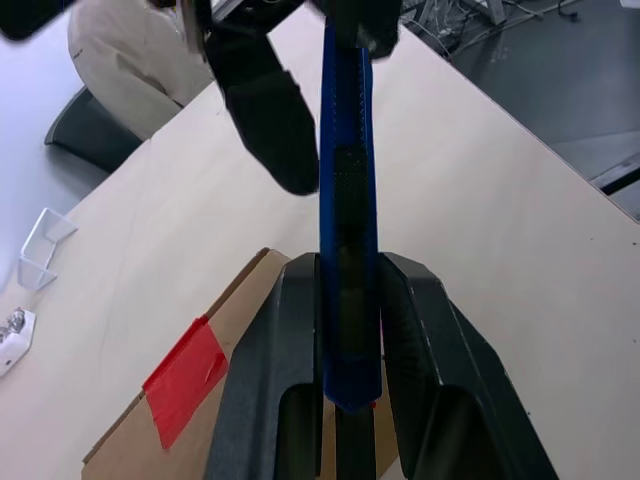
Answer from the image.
Any idea how wide the thin dark-blue pen-like cutter seen at x=346, y=201 is in millimeters? A rough figure will do. -> About 13 mm
I'd like the real length of the thin dark-blue pen-like cutter seen at x=346, y=201, please. Measure in millimeters. A rough figure will do. -> About 93 mm
Tell me the distance between the camera and the thin dark-blue pen-like cutter seen at x=346, y=201. Measure in millimeters. A rough figure will do. -> About 95 mm
